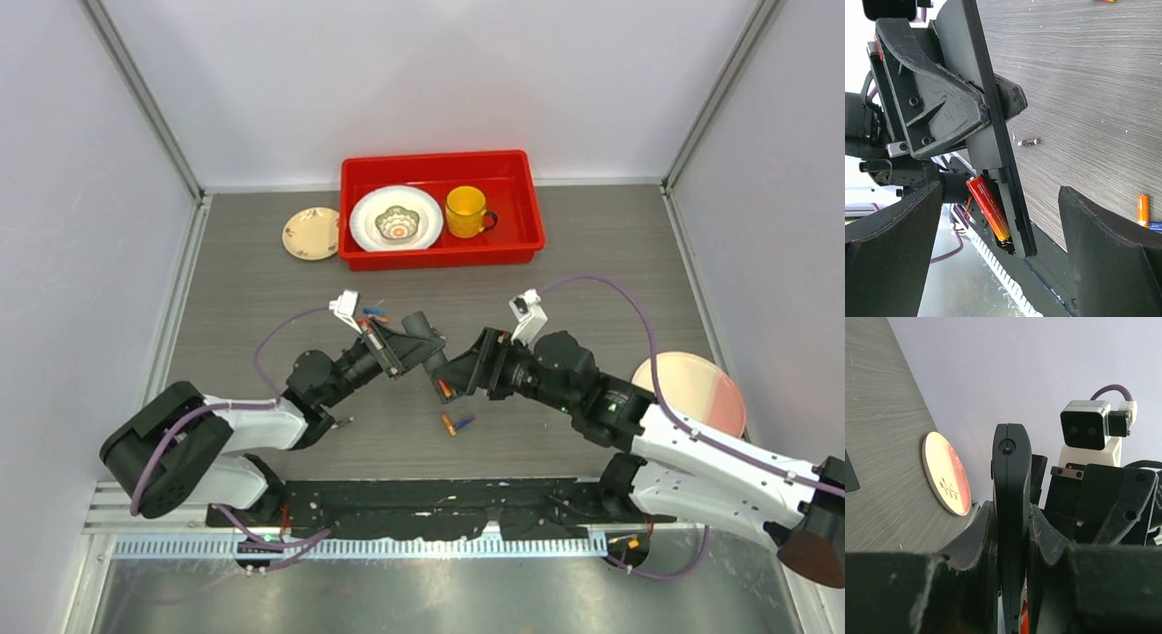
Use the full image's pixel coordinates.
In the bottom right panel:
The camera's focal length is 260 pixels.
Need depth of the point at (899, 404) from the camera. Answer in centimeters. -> 53.9 centimetres.
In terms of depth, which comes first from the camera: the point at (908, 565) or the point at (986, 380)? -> The point at (908, 565).
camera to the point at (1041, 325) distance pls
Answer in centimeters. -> 64.6 centimetres.
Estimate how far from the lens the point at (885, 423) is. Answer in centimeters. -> 46.6 centimetres.
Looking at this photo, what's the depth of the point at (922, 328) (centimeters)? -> 66.2 centimetres.
